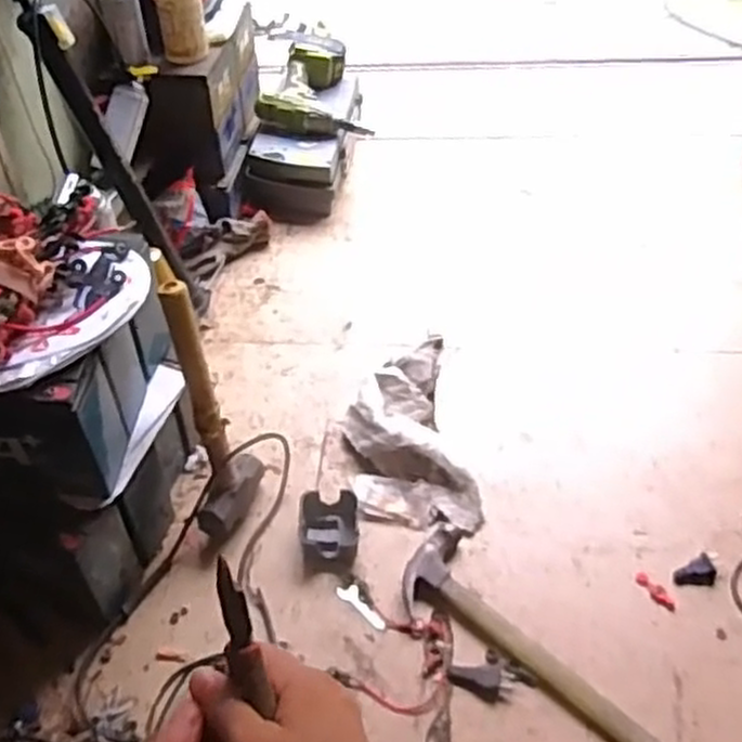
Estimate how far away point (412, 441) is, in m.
1.065
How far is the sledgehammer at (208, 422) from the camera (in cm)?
93.3
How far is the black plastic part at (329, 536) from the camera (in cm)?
99.3
